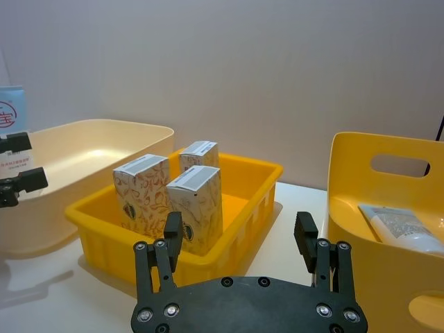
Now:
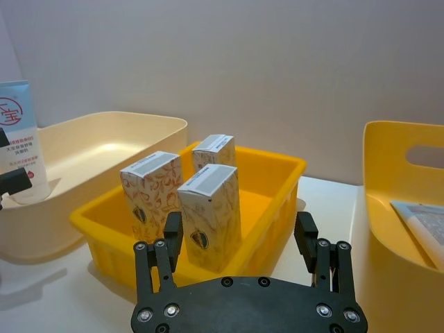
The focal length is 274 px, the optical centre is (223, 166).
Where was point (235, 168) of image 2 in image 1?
[218, 169]
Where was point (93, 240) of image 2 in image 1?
[87, 234]
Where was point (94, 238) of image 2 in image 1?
[90, 231]
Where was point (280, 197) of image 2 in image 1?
[258, 196]
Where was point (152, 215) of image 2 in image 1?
[141, 211]
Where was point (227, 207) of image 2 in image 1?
[211, 203]
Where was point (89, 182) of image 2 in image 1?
[82, 182]
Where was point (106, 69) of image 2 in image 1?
[96, 78]
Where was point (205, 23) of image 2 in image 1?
[192, 40]
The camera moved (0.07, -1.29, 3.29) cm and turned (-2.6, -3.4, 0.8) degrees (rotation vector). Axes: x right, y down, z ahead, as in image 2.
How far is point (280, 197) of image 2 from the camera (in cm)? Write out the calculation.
Match in image 1: (258, 196)
Lens distortion: small
With the camera's turn undone = (258, 196) rotated by (2.6, 3.4, -0.8) degrees = (275, 183)
Shift in y = 183 - 197 = -14 px
Pixels from centre = 183 - 166 = 17 px
Depth = (focal length × move down - pixels from centre × move ahead) / shift = (274 × (-1.29) - 17 × 3.29) / (-14) = (-353.46 - 55.93) / (-14) = -409.39 / (-14) = 29.2 cm
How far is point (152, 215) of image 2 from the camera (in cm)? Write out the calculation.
Match in image 1: (141, 211)
Lens distortion: small
With the camera's turn undone = (141, 211) rotated by (2.6, 3.4, -0.8) degrees = (159, 199)
Shift in y = 199 - 215 = -16 px
Pixels from centre = 199 - 166 = 33 px
Depth = (focal length × move down - pixels from centre × move ahead) / shift = (274 × (-1.29) - 33 × 3.29) / (-16) = (-353.46 - 108.57) / (-16) = -462.03 / (-16) = 28.9 cm
